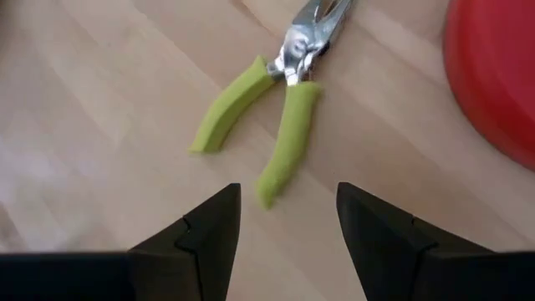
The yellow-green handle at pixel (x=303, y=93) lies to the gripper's right.
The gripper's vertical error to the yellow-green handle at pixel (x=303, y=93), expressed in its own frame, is 0.03 m up.
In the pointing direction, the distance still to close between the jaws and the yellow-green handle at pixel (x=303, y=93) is 0.06 m.
